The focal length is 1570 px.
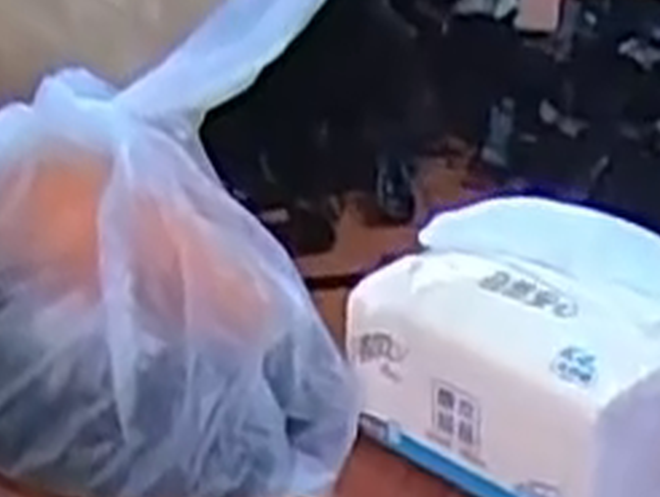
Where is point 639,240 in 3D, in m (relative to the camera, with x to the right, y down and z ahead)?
(0.122, -0.003, 0.625)

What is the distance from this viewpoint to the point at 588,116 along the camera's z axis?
0.84m

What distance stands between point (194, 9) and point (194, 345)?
24.9 centimetres

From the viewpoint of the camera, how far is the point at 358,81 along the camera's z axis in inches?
35.01

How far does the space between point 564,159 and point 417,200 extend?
0.276ft

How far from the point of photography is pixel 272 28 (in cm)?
62.4

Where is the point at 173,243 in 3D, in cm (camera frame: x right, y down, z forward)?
(-6.1, -0.2, 61.0)

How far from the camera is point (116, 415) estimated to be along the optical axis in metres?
0.61

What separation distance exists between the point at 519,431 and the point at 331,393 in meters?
0.09

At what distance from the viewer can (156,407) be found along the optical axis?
61.1 cm

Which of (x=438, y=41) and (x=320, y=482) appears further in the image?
(x=438, y=41)

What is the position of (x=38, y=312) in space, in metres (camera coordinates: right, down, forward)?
(-0.121, 0.027, 0.647)

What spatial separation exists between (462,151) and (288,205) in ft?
0.36

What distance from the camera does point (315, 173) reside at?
848 millimetres

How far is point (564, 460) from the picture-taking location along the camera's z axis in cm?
55.9

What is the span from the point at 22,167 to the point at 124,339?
0.10 metres

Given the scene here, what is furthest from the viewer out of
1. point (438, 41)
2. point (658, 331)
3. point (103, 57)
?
point (438, 41)

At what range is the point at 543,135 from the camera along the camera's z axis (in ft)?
2.82

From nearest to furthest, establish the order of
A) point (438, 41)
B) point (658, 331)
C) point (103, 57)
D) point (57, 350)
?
point (658, 331) < point (57, 350) < point (103, 57) < point (438, 41)

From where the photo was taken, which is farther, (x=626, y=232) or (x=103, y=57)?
(x=103, y=57)

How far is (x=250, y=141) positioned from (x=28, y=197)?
0.616ft

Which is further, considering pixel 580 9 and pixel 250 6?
pixel 580 9

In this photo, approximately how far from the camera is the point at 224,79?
2.049ft
